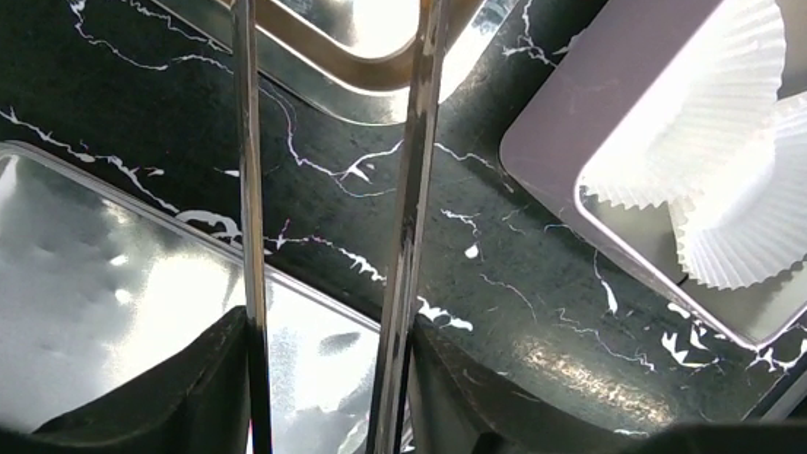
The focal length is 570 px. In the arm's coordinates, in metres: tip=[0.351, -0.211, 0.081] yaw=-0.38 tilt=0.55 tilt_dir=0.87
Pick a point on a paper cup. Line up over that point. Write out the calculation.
Paper cup: at (714, 94)
Spot straight below the gripper: (302, 242)
Offset right in the image ≈ 0.139 m
Offset up in the image ≈ 0.057 m
Image right, in the arm's axes = (cos(yaw), sin(yaw)) = (cos(-0.38), sin(-0.38)) = (0.929, -0.371)
Image up, in the arm's axes = (-sin(yaw), cos(yaw)) = (0.371, 0.929)
Move = offset right × image right + offset up × image up = 0.139 × (0.929, -0.371) + 0.057 × (0.371, 0.929) = (0.150, 0.001) m
Goal = tip + move = (0.351, -0.211) + (0.150, 0.001) = (0.501, -0.210) m
Distance to move = √(0.150² + 0.001²) = 0.150 m
Already lined up (within 0.02 m)? 0.150 ≥ 0.02, so no
